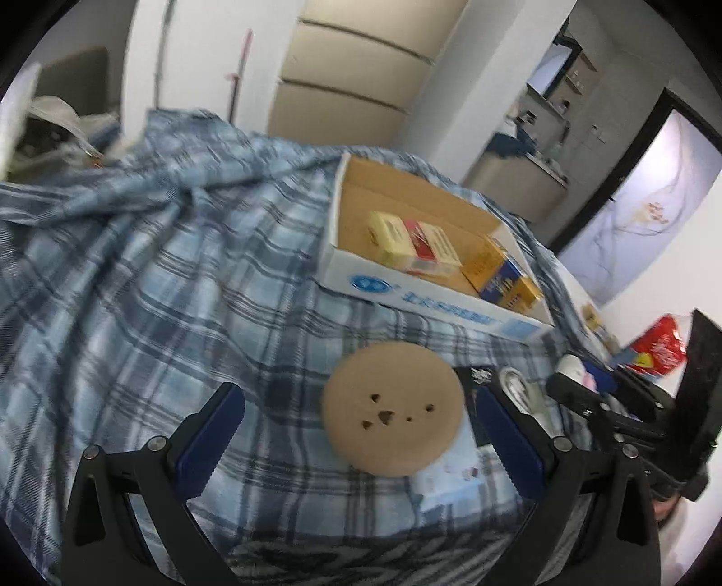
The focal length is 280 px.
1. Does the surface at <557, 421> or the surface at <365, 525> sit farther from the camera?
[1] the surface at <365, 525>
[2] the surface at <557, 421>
2
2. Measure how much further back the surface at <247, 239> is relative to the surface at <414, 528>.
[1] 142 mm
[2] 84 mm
2
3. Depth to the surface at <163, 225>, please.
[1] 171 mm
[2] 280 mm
1
